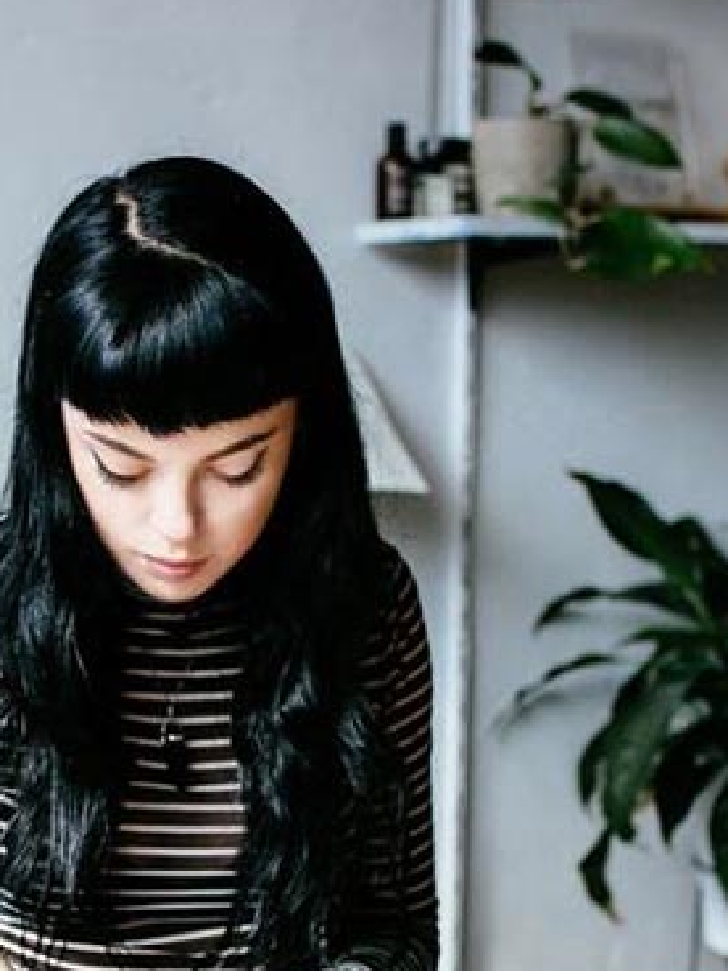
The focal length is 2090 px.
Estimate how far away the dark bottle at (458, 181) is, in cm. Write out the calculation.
Endpoints: (454, 138), (462, 215)
True size ≈ 10.0 cm
Size in pixels = sqrt((462 - 454)^2 + (215 - 138)^2) = 77 px
Depth = focal length * true size / size in pixels = 2090 * 10.0 / 77 = 271.4 cm
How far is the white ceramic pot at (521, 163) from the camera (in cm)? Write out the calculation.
Endpoints: (471, 151), (572, 151)
True size ≈ 13.1 cm
Size in pixels = 572 - 471 = 101 px
Depth = focal length * true size / size in pixels = 2090 * 13.1 / 101 = 271.1 cm
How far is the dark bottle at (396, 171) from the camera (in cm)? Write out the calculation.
Endpoints: (394, 121), (394, 220)
True size ≈ 13.0 cm
Size in pixels = 220 - 121 = 99 px
Depth = focal length * true size / size in pixels = 2090 * 13.0 / 99 = 274.4 cm
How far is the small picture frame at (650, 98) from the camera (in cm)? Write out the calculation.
Endpoints: (626, 29), (655, 210)
True size ≈ 25.7 cm
Size in pixels = sqrt((655 - 626)^2 + (210 - 29)^2) = 183 px
Depth = focal length * true size / size in pixels = 2090 * 25.7 / 183 = 293.5 cm
